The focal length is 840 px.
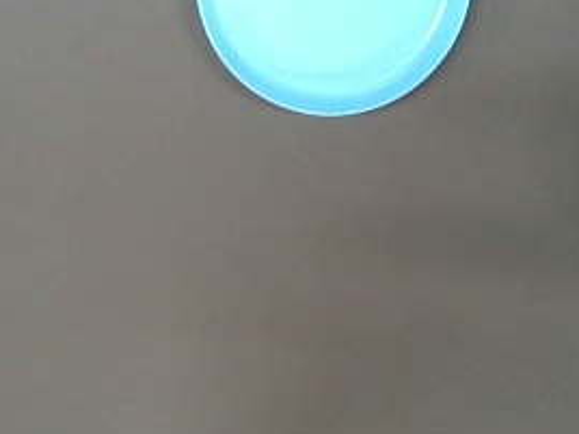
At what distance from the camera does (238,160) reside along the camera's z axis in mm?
616

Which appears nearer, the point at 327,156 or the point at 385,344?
the point at 327,156

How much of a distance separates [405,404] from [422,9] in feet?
0.999

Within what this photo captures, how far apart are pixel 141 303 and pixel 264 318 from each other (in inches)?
3.79

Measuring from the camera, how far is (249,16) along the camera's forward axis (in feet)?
1.902

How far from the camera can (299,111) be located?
1.923ft

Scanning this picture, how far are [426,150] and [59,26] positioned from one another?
0.280 metres

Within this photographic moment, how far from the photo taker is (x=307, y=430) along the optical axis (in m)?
0.678

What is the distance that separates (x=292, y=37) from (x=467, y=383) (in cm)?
29.9

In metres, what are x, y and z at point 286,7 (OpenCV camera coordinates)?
(-0.003, -0.146, 0.578)

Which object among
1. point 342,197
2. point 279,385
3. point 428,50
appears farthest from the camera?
point 279,385

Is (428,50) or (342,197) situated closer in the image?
(428,50)

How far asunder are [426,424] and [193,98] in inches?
12.37

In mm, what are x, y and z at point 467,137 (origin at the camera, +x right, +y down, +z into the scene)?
(128, -58, 608)

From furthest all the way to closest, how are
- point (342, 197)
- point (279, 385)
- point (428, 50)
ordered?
point (279, 385), point (342, 197), point (428, 50)

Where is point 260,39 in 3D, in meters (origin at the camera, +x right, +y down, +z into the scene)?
(-0.021, -0.125, 0.585)

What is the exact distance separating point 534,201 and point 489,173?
0.040 m

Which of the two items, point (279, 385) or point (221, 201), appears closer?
point (221, 201)

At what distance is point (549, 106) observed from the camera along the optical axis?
600 mm

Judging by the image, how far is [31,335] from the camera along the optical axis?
2.168ft

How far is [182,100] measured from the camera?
0.604 metres

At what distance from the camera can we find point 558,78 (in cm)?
59.5

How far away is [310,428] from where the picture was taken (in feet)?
2.223
